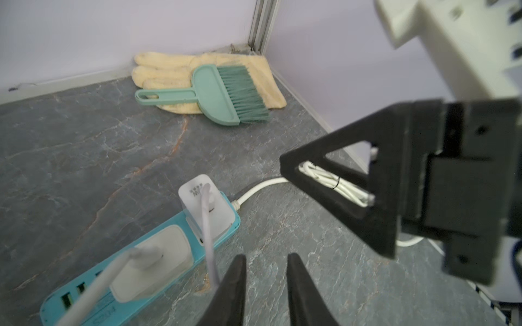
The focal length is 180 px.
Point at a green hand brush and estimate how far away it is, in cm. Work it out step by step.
Pixel: (223, 92)
Edge pixels: (136, 91), (260, 96)
Size in the image = √((260 − 136)² + (96 − 91)²) = 124 px
Physical size ≈ 19.9 cm
Depth = focal length × physical size ÷ size in the image = 180 × 19.9 ÷ 124 = 28.9 cm
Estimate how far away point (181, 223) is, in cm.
18.6
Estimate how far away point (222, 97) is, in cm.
31.5
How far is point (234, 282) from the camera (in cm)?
7.2
